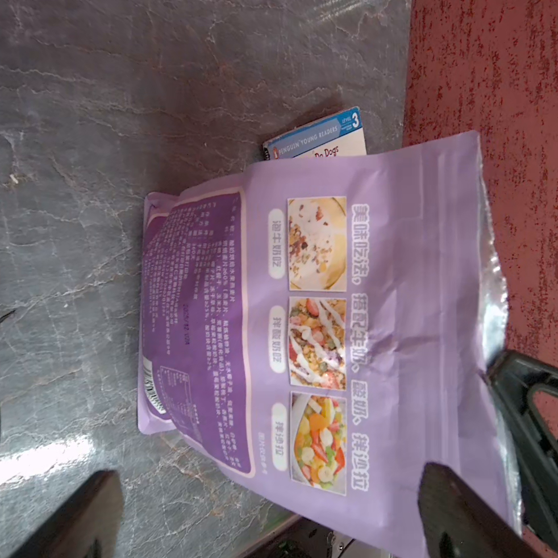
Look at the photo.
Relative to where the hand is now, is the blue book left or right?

right

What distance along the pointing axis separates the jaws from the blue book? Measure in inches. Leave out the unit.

14.3

